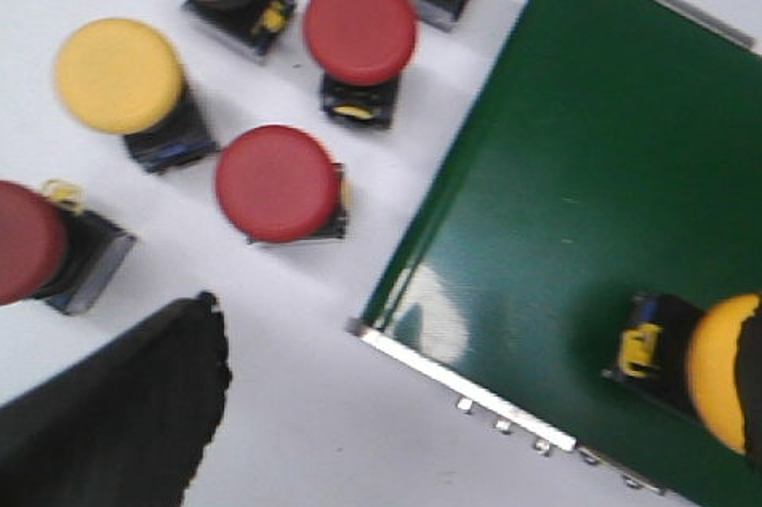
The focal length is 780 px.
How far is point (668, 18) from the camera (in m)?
0.28
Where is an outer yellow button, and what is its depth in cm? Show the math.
Location: (117, 67)
Edge pixels: (75, 31), (162, 119)
Apparent span = √((162 − 75)² + (119 − 31)²) = 124 px
Actual span ≈ 3.8 cm
Distance from the camera = focal length × actual span / apparent span = 780 × 3.8 / 124 = 23.9 cm
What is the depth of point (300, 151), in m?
0.25
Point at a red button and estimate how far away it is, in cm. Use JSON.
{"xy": [359, 19], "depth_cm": 26.1}
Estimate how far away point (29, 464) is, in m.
0.07
